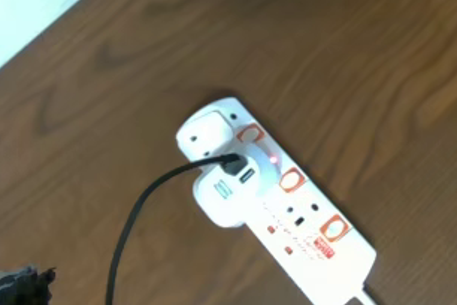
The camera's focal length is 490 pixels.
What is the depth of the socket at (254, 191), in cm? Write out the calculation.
Real size ≈ 20.6 cm
Edges: (187, 119), (352, 297)
Size in pixels = √((352 − 187)² + (297 − 119)²) = 243 px
Distance = focal length × real size / size in pixels = 490 × 20.6 / 243 = 41.5 cm
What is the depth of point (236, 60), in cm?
48.6
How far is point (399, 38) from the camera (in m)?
0.465
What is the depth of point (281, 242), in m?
0.406
